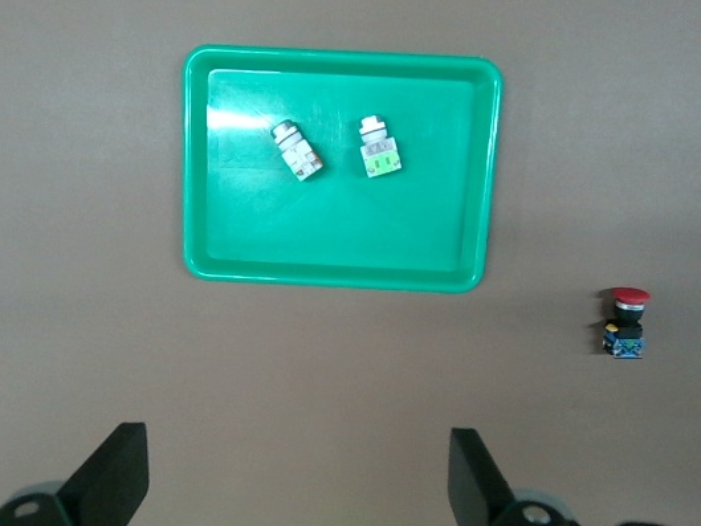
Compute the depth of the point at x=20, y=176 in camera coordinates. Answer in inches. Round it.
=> about 22 in
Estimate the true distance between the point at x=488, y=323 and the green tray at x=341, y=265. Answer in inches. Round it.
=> about 7 in
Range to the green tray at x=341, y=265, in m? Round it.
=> about 0.60 m
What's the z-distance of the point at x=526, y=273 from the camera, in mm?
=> about 610 mm
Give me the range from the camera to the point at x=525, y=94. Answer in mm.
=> about 570 mm
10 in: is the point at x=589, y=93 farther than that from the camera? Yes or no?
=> yes
